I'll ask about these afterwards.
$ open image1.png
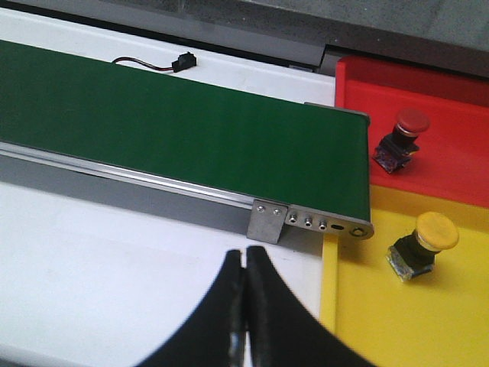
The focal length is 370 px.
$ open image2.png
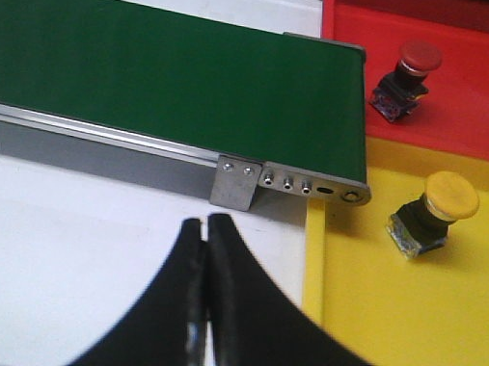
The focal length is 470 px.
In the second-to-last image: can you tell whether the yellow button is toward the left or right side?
right

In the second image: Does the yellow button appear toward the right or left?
right

